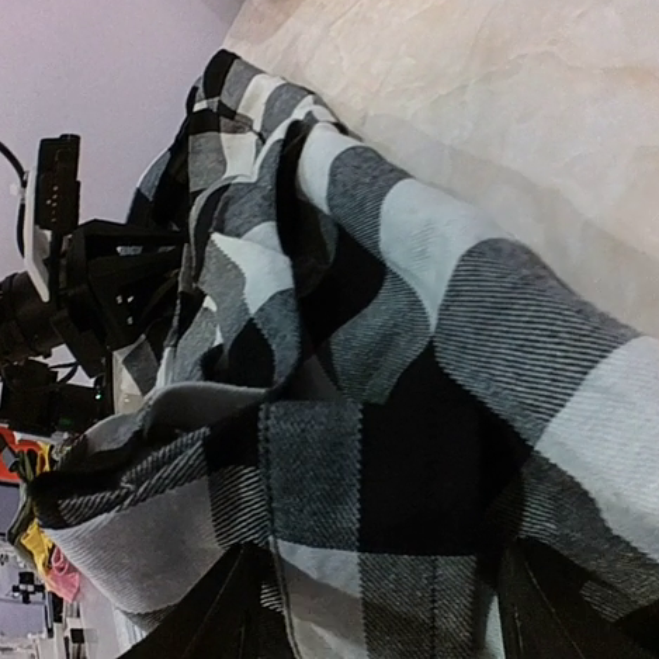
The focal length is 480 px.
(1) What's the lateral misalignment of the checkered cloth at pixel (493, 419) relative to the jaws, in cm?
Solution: Just about 2.3 cm right.
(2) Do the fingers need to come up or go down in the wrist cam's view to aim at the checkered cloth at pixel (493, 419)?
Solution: In the picture, up.
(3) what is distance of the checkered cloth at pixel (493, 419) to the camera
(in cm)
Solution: Roughly 9.1 cm.
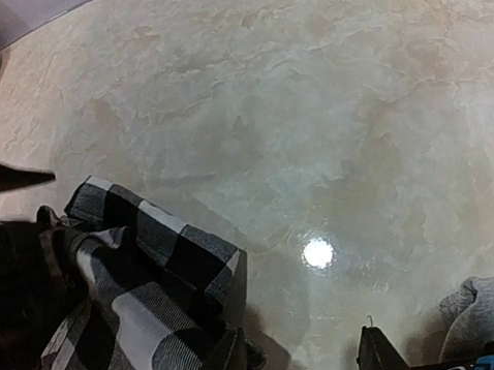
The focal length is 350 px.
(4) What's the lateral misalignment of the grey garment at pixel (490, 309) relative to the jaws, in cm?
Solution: Just about 10.1 cm right.
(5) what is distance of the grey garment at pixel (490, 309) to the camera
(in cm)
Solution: Roughly 15.7 cm.
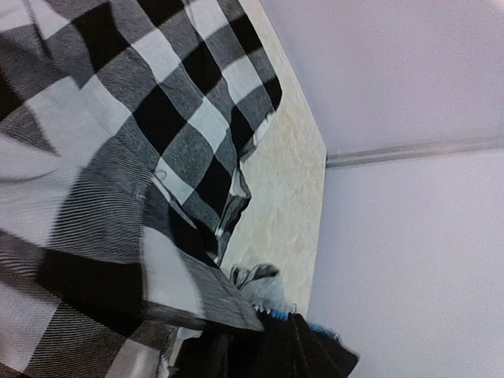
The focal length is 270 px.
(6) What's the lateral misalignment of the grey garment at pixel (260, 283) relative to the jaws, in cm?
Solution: Just about 0.6 cm right.
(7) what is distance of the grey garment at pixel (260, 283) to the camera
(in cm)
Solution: Roughly 24.1 cm.
